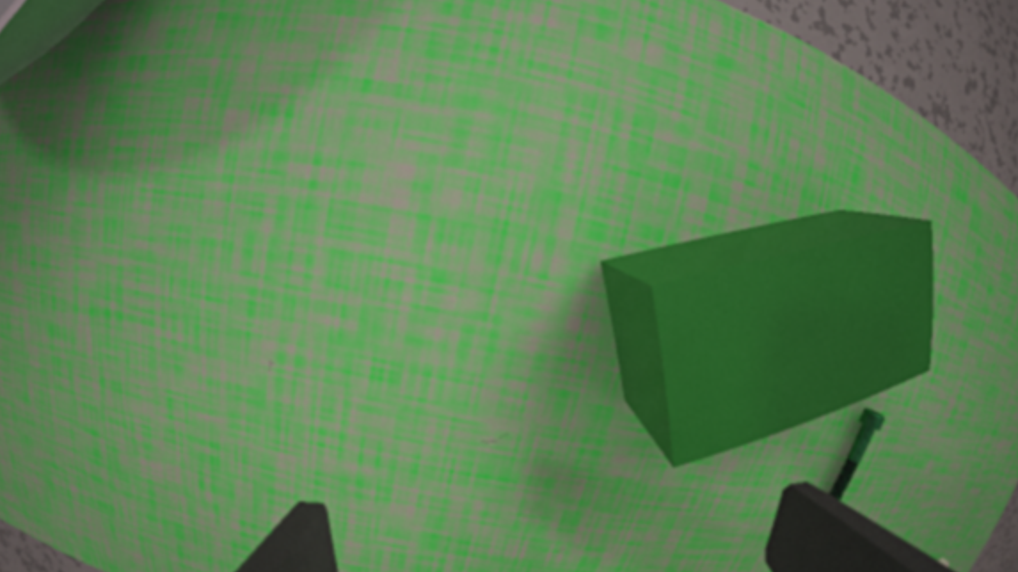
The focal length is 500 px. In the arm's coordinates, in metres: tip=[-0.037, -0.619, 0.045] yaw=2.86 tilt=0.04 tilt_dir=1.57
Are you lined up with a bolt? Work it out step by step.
Bolt: at (857, 450)
Spot straight below the gripper: (531, 408)
Gap right in the image ≈ 0.120 m
Gap up in the image ≈ -0.019 m
Image right, in the arm's axes = (cos(yaw), sin(yaw)) = (cos(2.86), sin(2.86)) = (-0.961, 0.278)
Image up, in the arm's axes = (-sin(yaw), cos(yaw)) = (-0.278, -0.961)
Move = gap right × image right + gap up × image up = 0.120 × (-0.961, 0.278) + (-0.019) × (-0.278, -0.961) = (-0.110, 0.052) m
Goal = tip + move = (-0.037, -0.619) + (-0.110, 0.052) = (-0.147, -0.567) m
Length of the move = √((-0.110)² + 0.052²) = 0.122 m
Lined up (within 0.02 m)? 0.122 ≥ 0.02, so no
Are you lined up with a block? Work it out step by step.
Block: at (770, 325)
Spot straight below the gripper: (531, 408)
Gap right in the image ≈ 0.046 m
Gap up in the image ≈ 0.033 m
Image right, in the arm's axes = (cos(yaw), sin(yaw)) = (cos(2.86), sin(2.86)) = (-0.961, 0.278)
Image up, in the arm's axes = (-sin(yaw), cos(yaw)) = (-0.278, -0.961)
Move = gap right × image right + gap up × image up = 0.046 × (-0.961, 0.278) + 0.033 × (-0.278, -0.961) = (-0.053, -0.019) m
Goal = tip + move = (-0.037, -0.619) + (-0.053, -0.019) = (-0.090, -0.638) m
Length of the move = √((-0.053)² + (-0.019)²) = 0.056 m
Lined up (within 0.02 m)? 0.056 ≥ 0.02, so no
